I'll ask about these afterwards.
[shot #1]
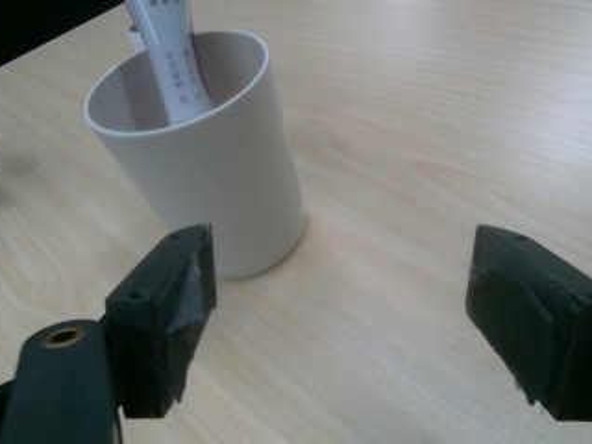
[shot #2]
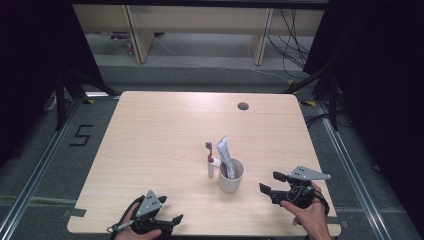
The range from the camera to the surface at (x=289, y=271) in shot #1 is 20.8 cm.
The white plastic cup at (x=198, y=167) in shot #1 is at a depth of 15.2 cm.
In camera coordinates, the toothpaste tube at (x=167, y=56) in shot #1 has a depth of 15.6 cm.
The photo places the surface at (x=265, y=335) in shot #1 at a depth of 18.8 cm.
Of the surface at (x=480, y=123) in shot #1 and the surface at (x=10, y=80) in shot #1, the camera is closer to the surface at (x=480, y=123) in shot #1.
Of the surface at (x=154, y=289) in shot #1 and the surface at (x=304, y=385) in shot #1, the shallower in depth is the surface at (x=154, y=289) in shot #1.
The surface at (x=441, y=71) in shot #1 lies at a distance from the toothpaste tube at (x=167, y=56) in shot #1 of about 21.8 cm.
